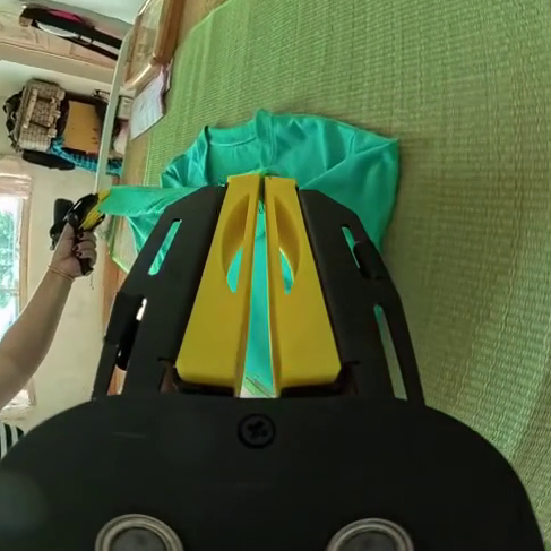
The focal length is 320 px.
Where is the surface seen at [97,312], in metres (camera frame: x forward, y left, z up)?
(2.969, 1.785, -0.464)

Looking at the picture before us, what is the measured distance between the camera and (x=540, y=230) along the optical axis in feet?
0.632

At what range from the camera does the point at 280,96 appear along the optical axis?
0.393 metres

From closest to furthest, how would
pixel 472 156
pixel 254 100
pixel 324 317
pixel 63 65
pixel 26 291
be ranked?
pixel 324 317 → pixel 472 156 → pixel 254 100 → pixel 63 65 → pixel 26 291

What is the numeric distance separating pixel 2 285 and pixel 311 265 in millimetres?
3527

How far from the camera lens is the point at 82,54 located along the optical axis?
132.0 centimetres

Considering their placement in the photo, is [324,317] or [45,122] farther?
[45,122]

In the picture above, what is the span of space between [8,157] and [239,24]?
9.041ft

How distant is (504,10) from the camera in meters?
0.163

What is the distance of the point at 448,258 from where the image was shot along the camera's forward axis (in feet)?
0.838

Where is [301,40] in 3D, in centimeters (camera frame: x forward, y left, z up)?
(34.8, -4.1, 31.5)

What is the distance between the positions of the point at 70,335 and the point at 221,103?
3.243 m

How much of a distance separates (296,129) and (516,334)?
0.318 meters

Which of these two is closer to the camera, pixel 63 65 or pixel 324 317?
pixel 324 317

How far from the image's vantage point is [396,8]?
0.240 metres

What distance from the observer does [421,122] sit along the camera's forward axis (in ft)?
0.829

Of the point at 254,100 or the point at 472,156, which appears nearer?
the point at 472,156

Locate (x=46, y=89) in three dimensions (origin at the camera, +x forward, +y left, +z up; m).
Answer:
(1.534, 1.581, 1.159)

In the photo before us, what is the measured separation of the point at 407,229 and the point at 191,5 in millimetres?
800

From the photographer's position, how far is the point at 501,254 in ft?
0.719

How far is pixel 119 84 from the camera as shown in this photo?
89.1 cm

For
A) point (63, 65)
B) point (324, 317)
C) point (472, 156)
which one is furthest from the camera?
point (63, 65)

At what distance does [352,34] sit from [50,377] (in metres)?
3.894
